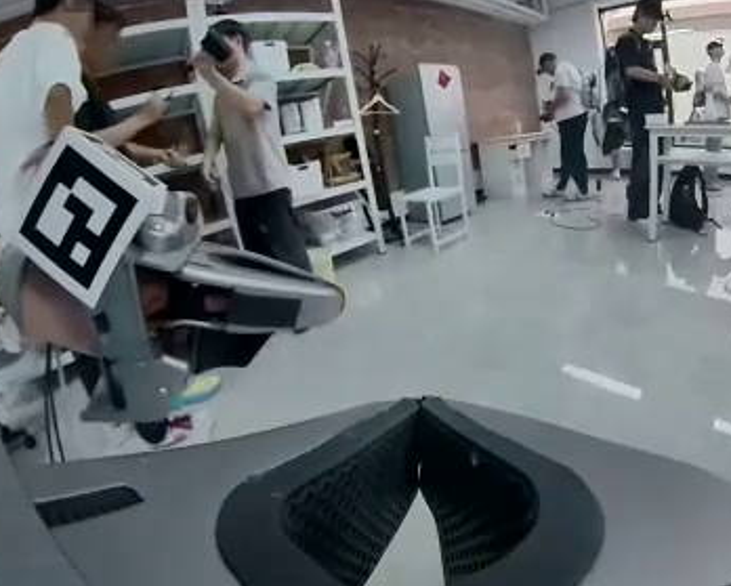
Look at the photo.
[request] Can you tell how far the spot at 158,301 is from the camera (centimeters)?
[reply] 16.5cm
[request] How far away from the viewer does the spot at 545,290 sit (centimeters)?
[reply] 148.6cm
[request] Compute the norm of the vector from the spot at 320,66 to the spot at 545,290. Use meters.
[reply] 2.230m
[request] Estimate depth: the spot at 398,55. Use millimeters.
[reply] 2721mm
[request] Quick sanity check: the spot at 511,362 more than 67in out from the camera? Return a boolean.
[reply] false
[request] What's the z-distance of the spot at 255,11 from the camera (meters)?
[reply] 2.018m
